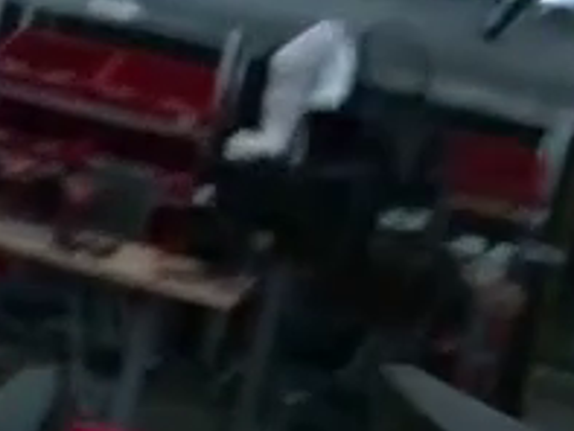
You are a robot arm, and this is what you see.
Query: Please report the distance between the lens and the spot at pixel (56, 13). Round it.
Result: About 385 centimetres from the camera.
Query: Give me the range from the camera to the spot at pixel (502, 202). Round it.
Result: The depth is 380 centimetres.
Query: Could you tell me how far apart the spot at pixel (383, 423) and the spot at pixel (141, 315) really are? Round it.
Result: I get 290 centimetres.
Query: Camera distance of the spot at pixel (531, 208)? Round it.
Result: It's about 378 centimetres away.
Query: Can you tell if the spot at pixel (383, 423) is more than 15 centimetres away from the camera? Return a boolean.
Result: false
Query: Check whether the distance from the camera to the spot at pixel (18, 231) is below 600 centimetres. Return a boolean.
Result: true
